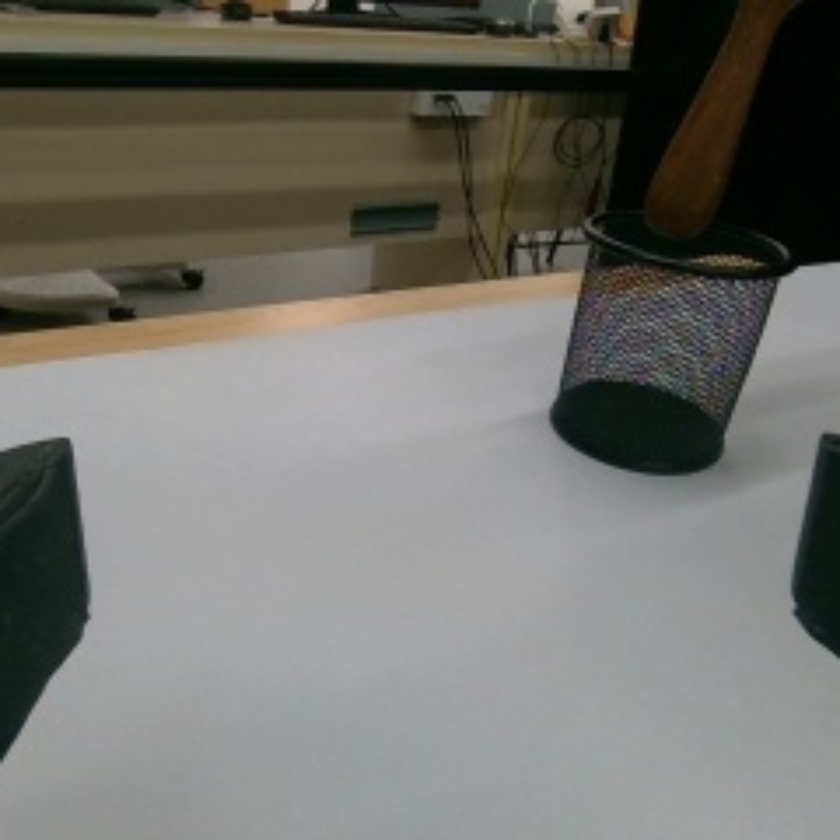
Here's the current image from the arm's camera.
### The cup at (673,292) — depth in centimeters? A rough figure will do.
Maybe 31 centimetres.

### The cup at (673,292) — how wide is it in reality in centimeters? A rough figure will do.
7 centimetres or so.

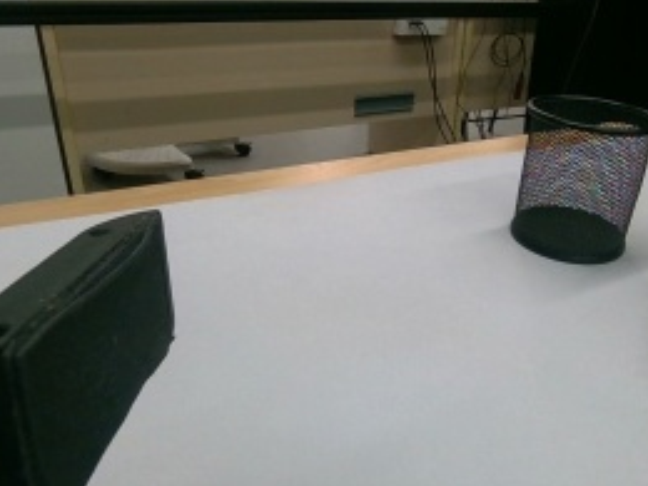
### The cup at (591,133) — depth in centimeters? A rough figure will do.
Maybe 34 centimetres.

